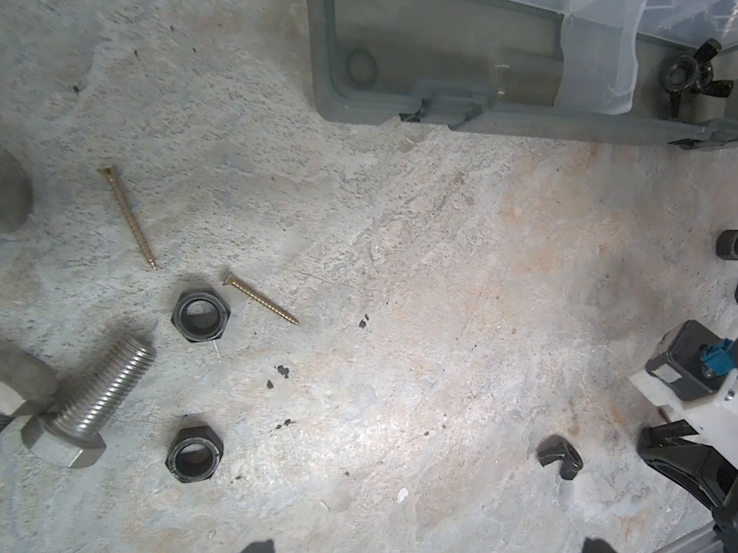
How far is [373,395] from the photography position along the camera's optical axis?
22.7 centimetres

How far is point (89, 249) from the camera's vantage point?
18.6 cm

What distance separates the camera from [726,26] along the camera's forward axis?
0.244m

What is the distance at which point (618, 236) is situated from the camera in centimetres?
27.2

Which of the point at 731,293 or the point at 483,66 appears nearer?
the point at 483,66

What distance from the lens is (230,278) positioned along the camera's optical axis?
0.647 feet

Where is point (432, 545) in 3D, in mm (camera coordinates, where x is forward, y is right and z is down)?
(245, 40, 162)

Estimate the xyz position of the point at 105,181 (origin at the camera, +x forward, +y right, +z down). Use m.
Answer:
(0.186, -0.103, -0.034)

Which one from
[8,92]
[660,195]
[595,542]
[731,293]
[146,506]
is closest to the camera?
[595,542]

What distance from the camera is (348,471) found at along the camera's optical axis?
8.85 inches

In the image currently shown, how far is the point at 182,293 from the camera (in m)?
0.187

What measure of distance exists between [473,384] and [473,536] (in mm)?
102

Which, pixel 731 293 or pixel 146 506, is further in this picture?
pixel 731 293

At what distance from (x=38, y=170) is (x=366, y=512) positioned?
0.692ft

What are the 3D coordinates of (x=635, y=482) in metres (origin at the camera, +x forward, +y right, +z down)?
(0.301, 0.222, 0.161)

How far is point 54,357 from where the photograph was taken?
185 mm

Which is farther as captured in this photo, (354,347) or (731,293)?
(731,293)

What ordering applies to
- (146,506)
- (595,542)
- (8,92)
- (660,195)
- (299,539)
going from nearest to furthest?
(595,542) → (8,92) → (146,506) → (299,539) → (660,195)

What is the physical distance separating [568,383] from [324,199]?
0.662 ft

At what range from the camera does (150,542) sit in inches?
7.82

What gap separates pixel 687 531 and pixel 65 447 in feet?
1.561

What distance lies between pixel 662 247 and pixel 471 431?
0.651 ft

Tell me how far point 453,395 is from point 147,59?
209 mm
